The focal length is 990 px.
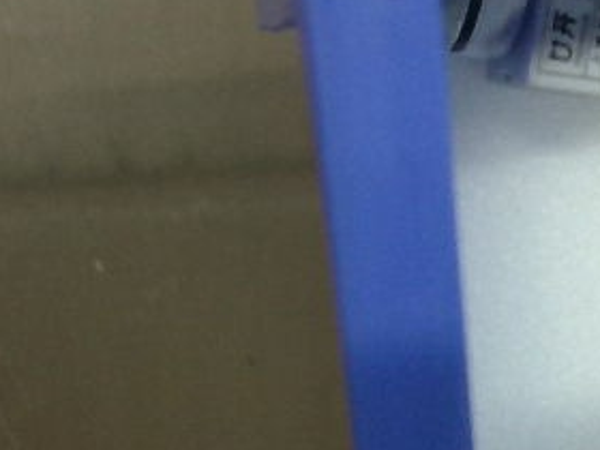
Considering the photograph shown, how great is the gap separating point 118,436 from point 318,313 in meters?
0.07

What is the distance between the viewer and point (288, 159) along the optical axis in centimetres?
30.2

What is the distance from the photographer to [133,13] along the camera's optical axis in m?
0.29

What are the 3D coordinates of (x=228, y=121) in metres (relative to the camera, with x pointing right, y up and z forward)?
(-0.021, 0.030, 0.299)

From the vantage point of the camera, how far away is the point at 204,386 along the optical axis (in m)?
0.31

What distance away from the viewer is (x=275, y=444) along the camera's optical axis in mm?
315

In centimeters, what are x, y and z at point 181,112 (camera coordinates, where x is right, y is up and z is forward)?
(-3.4, 3.3, 29.8)

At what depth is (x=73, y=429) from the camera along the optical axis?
0.31 m

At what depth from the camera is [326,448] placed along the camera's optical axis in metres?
0.32

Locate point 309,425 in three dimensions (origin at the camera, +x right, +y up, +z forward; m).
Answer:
(0.003, -0.064, 0.314)

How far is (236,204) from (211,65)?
0.135 feet

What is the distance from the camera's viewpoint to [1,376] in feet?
1.01

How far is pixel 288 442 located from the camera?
31.5cm

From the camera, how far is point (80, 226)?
301 mm

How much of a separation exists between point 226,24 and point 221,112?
0.03m
